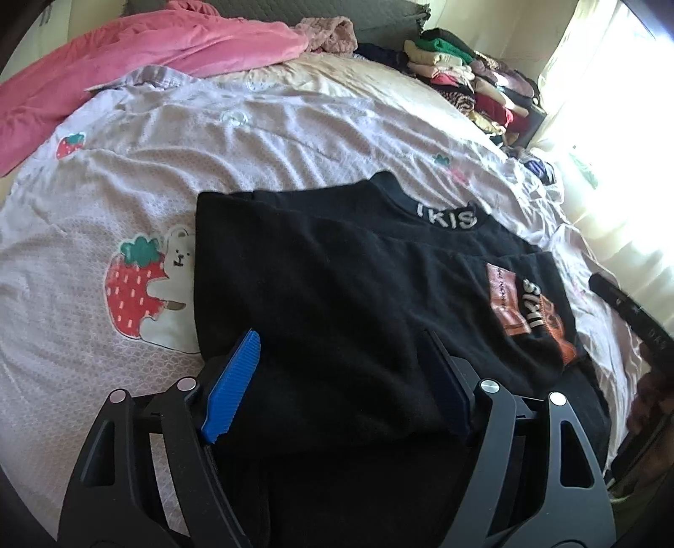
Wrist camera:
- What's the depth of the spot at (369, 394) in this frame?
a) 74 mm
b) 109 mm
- b) 109 mm
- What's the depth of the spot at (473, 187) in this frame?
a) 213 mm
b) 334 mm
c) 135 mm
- b) 334 mm
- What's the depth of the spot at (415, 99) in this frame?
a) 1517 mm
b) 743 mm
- b) 743 mm
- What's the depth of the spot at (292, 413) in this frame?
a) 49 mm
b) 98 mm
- b) 98 mm
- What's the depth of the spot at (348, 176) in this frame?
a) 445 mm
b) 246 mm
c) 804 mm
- b) 246 mm
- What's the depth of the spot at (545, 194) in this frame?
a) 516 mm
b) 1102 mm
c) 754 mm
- a) 516 mm
